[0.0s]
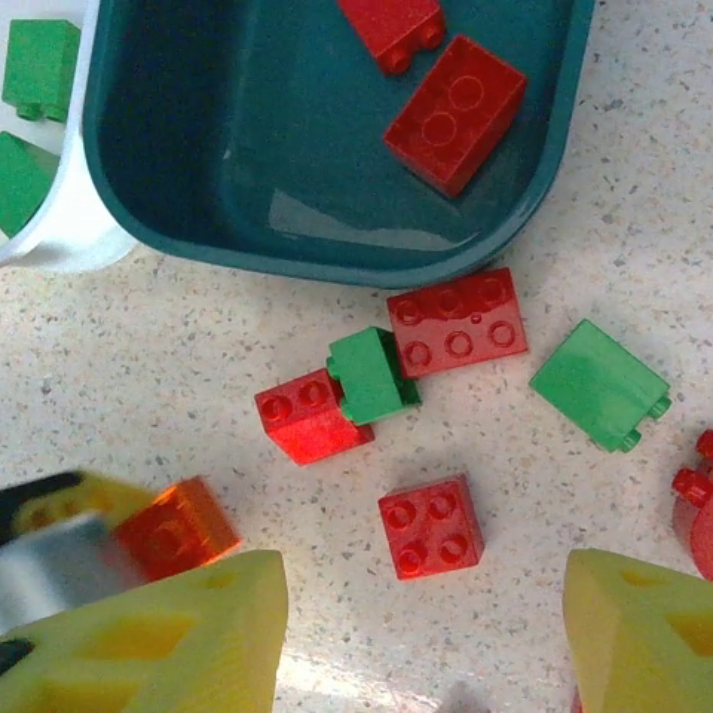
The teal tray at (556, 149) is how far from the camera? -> 16.2 cm, roughly.
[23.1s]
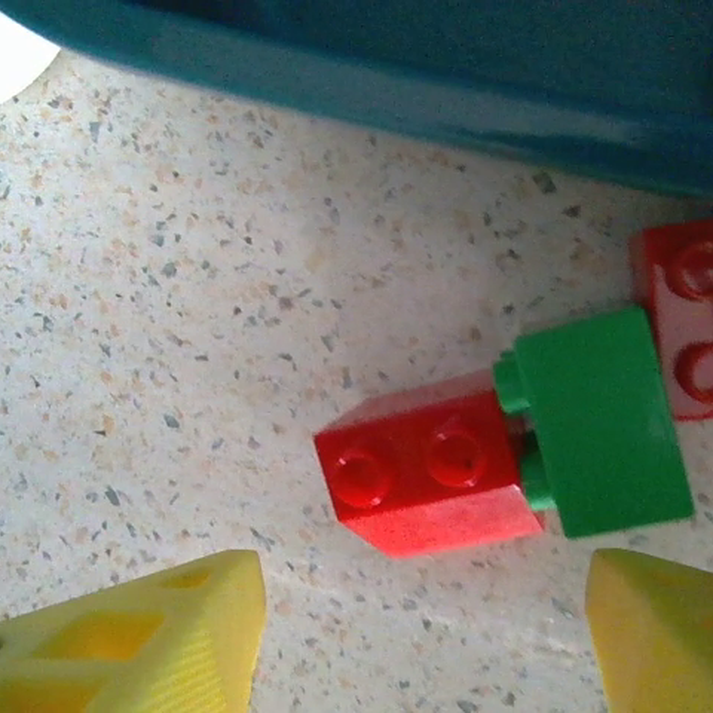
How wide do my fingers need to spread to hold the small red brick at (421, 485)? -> Approximately 3.3 cm.
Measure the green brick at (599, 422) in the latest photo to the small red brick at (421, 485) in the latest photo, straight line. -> 2.9 cm
